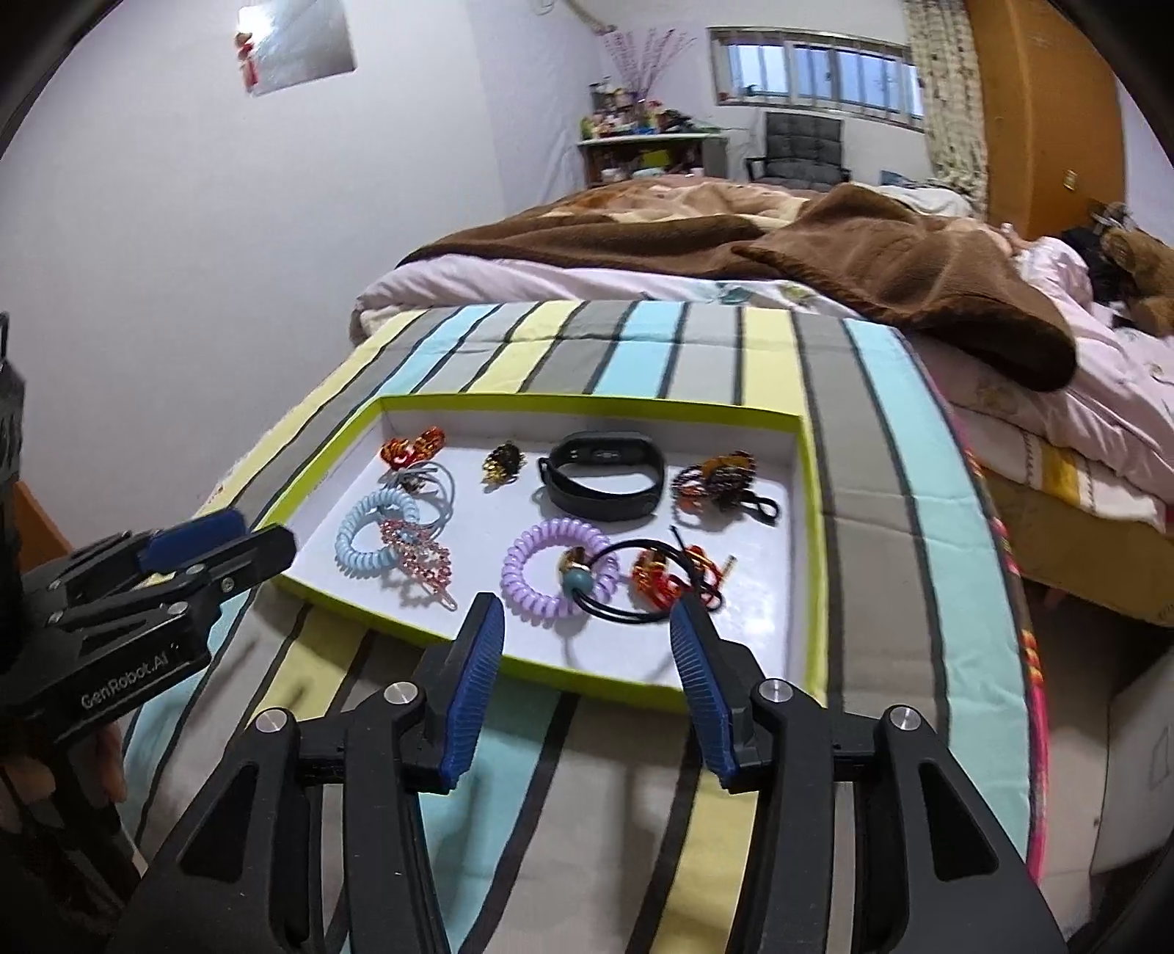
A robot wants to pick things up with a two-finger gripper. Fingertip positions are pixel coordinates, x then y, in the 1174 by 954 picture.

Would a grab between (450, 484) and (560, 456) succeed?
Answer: No

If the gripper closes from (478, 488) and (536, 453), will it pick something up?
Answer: Yes

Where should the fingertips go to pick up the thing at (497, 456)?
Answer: [[488, 448], [517, 495]]

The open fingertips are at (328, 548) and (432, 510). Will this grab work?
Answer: Yes

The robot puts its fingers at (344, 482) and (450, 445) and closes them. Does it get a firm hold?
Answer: No

